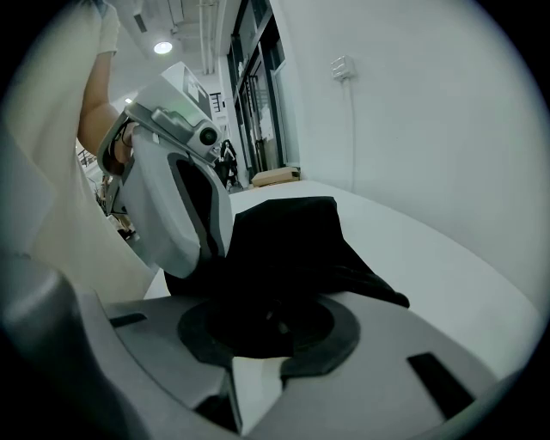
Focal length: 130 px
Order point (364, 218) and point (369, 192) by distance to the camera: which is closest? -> Point (364, 218)
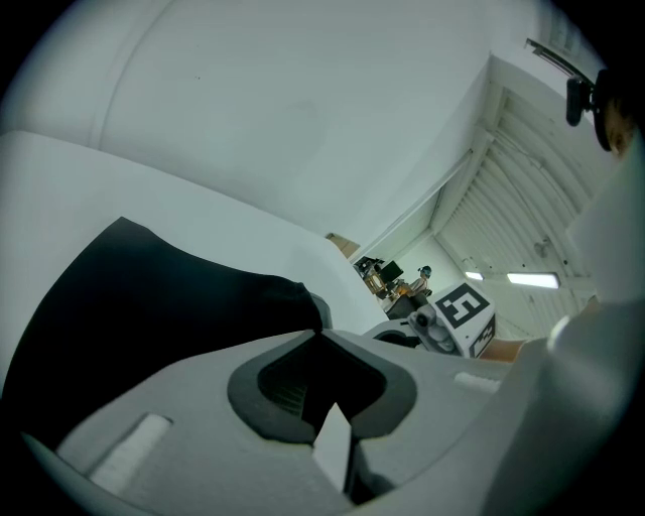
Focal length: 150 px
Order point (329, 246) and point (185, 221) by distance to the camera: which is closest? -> Point (185, 221)
